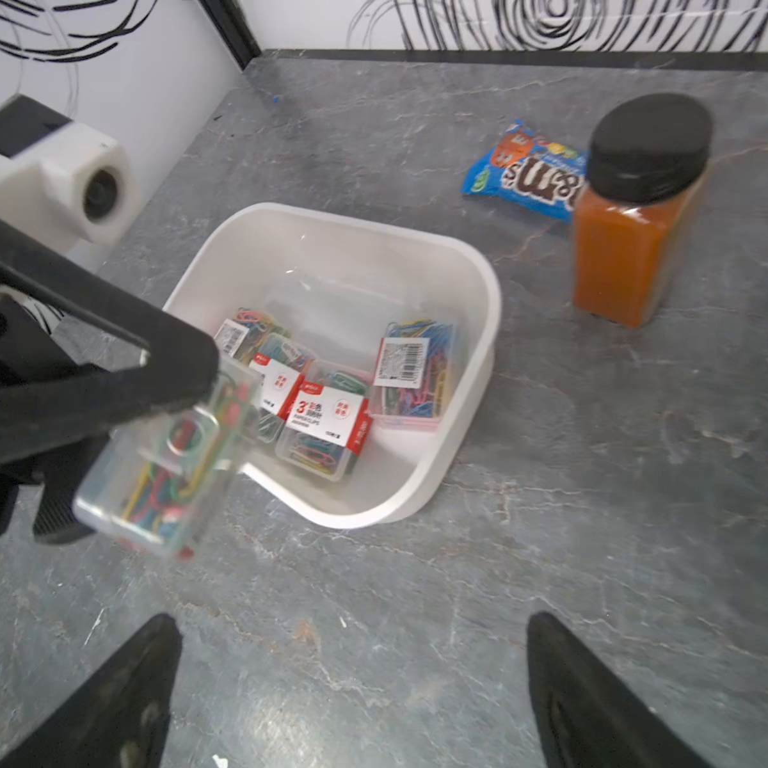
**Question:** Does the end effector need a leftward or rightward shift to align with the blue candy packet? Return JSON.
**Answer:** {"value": "right"}

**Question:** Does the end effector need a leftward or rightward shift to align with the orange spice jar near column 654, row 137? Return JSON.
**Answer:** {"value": "right"}

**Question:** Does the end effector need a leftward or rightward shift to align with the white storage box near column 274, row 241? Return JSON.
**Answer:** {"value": "left"}

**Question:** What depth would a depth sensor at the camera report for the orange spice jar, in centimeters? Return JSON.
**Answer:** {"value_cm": 16.9}

